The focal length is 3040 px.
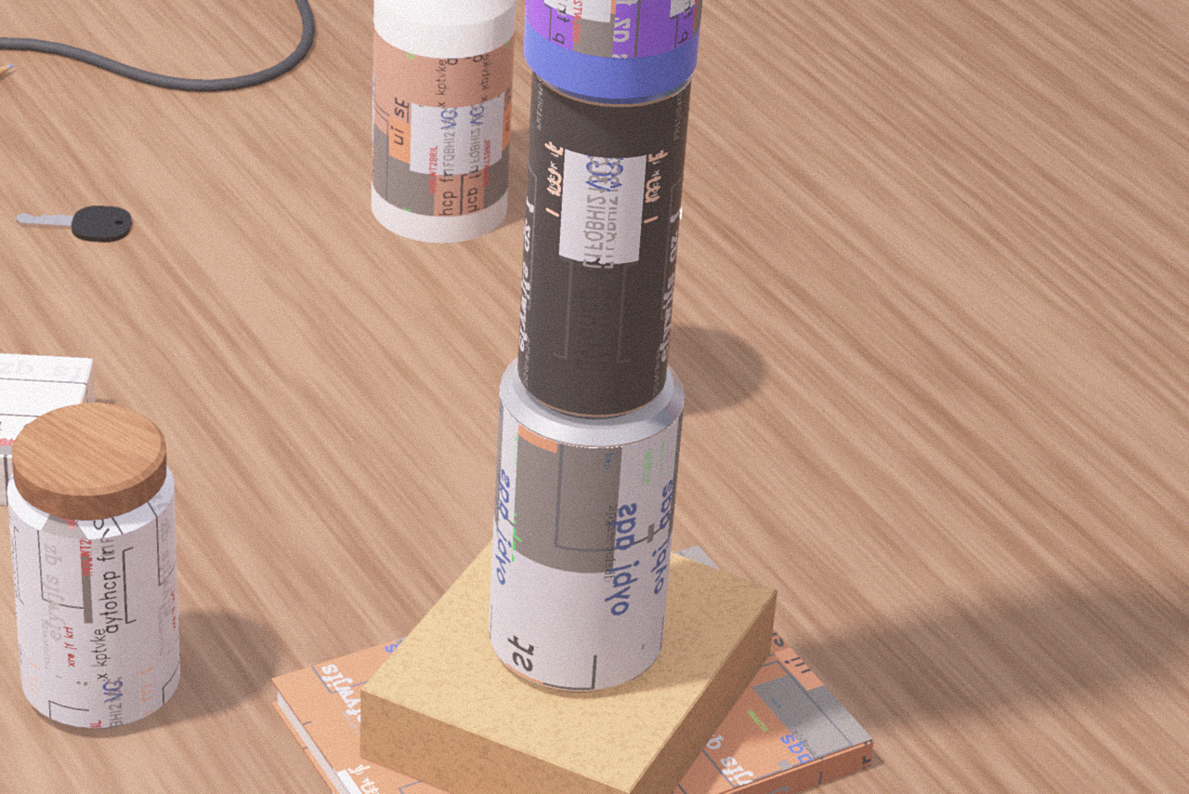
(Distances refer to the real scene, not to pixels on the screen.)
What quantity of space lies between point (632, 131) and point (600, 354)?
0.292ft

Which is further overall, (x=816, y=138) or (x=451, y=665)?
(x=816, y=138)

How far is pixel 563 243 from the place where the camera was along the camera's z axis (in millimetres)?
1021

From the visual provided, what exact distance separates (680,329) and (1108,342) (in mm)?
202

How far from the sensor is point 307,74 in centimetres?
158.6

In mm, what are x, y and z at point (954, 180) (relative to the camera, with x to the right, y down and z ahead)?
(182, -109, 1536)

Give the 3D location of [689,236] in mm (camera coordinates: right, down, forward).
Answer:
(46, -78, 1480)

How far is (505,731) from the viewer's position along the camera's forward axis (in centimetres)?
111.2

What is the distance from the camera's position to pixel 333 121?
5.083 ft

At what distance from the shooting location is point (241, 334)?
1.392 metres

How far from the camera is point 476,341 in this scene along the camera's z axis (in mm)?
1398

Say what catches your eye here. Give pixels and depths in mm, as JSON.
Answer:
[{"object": "can", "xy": [600, 247], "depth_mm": 1018}, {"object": "box", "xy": [555, 736], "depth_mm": 1112}]

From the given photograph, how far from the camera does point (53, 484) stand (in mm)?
1103

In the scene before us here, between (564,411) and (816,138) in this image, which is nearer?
(564,411)

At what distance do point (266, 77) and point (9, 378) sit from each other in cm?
31.8

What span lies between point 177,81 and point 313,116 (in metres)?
0.074

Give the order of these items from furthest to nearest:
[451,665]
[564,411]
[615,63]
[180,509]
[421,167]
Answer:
[421,167], [180,509], [451,665], [564,411], [615,63]

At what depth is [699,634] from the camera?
116.3 cm
